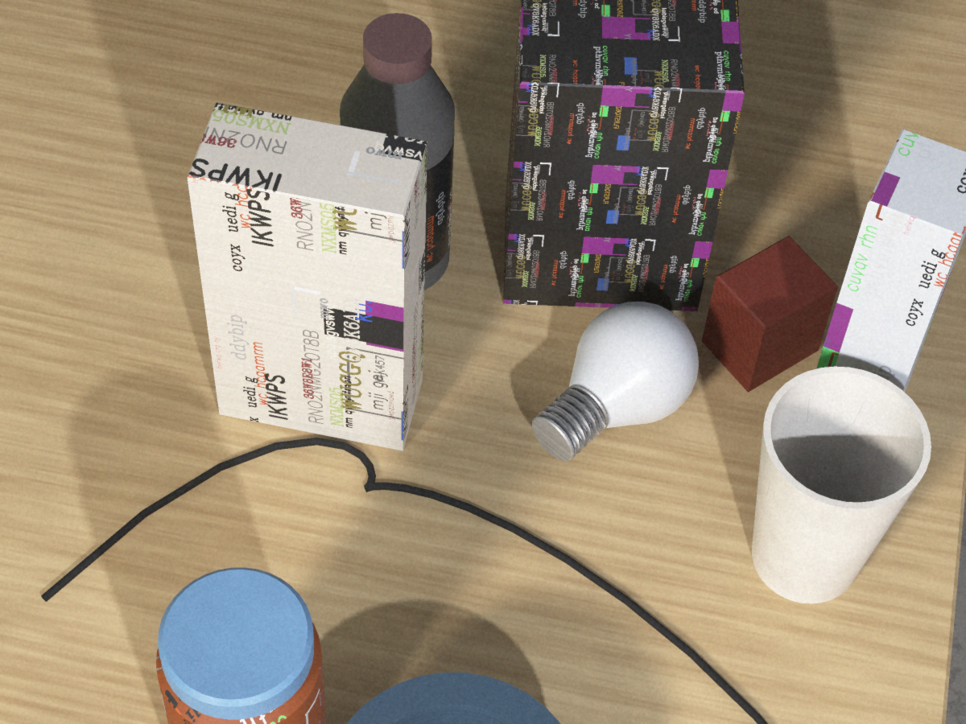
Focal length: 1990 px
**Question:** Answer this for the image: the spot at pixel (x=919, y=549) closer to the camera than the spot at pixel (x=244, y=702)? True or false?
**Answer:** false

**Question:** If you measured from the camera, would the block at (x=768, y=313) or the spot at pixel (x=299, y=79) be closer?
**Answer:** The block at (x=768, y=313) is closer.

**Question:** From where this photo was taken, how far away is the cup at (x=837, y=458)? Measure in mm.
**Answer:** Depth: 878 mm.

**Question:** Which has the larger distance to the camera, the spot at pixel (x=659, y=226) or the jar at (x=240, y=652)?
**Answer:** The spot at pixel (x=659, y=226) is more distant.

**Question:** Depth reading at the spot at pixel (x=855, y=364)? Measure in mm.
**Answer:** I'd estimate 853 mm.

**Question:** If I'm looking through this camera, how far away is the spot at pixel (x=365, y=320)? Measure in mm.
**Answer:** Around 844 mm.

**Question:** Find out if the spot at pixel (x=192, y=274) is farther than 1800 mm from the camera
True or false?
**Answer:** false

